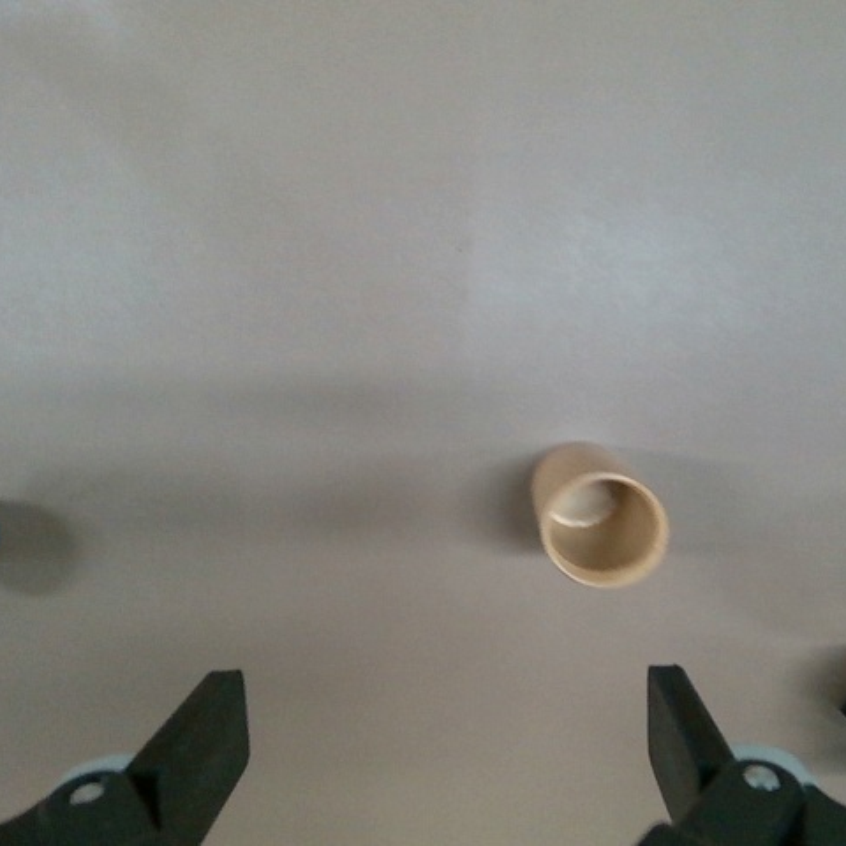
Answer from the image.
Input: How far ahead of your fingertips is the cylinder near (601, 520), counting only the way the gripper faces? Tell me briefly.
Output: 14.6 inches in the pointing direction.
Input: The cylinder near (601, 520) is on the left or the right of the end effector? Tell me briefly.
Output: Right for the cylinder near (601, 520).
